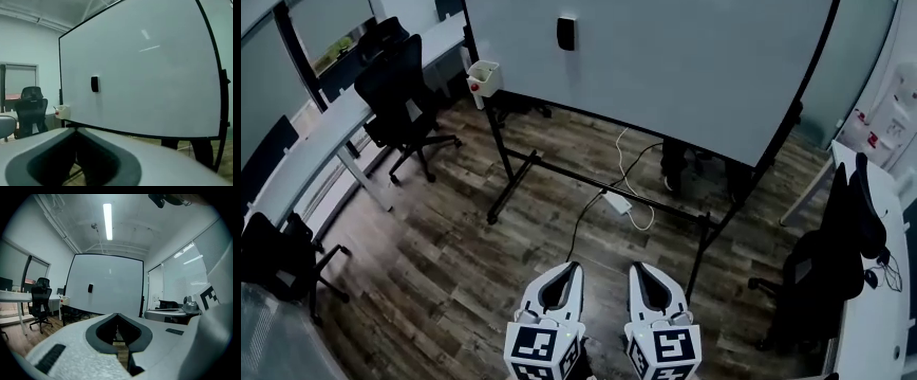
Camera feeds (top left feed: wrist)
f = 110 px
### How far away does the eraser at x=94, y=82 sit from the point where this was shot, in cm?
76.3 cm.

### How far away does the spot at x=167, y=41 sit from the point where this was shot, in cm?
55.4 cm.

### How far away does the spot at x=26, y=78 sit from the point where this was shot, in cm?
188.3 cm.

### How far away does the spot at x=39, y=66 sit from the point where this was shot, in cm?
208.8 cm.

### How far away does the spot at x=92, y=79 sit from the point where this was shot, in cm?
76.5 cm.

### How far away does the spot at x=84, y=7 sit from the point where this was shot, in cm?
247.3 cm.

